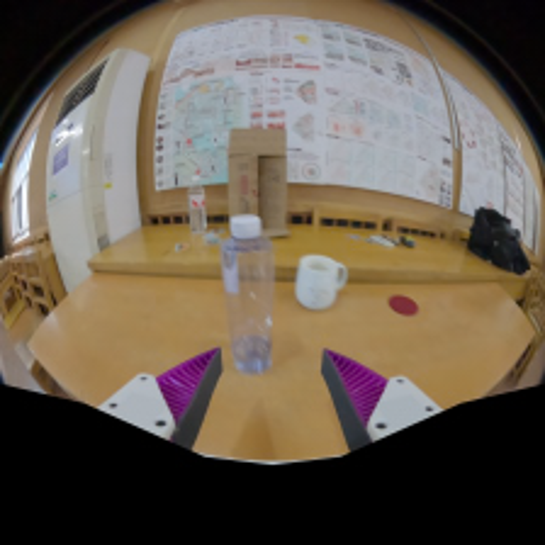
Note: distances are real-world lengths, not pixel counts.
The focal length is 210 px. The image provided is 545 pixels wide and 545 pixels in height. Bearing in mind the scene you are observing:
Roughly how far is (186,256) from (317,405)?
52.6cm

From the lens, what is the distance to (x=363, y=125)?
0.75 meters

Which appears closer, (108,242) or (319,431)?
(319,431)

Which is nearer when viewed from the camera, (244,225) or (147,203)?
(244,225)

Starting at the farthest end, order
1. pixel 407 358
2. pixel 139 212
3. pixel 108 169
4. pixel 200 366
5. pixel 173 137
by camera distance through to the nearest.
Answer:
pixel 139 212
pixel 173 137
pixel 108 169
pixel 407 358
pixel 200 366

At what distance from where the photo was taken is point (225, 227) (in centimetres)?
88.9

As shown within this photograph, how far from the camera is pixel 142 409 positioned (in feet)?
0.21

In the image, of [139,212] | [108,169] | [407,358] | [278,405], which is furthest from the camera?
[139,212]

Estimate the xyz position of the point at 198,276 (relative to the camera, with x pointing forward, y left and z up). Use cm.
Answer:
(57.4, 21.0, -1.2)

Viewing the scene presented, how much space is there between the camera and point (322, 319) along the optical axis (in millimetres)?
432

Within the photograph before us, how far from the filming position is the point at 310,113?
74.9 centimetres

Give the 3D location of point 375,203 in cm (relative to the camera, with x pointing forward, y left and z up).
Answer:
(92.8, -51.0, 34.0)

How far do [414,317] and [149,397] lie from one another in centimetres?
53.5

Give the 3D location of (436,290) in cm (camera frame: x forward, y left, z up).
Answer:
(52.4, -52.1, -6.0)

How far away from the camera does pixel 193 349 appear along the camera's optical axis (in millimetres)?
349

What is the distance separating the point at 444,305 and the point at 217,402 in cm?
61.4

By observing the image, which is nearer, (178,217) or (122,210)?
(122,210)

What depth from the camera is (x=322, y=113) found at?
0.74 metres

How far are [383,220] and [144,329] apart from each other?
1.07m

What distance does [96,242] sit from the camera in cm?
63.9

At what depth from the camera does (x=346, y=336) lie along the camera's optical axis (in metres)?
0.39

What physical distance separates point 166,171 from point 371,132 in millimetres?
1019

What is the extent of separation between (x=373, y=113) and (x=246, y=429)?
1.21 metres
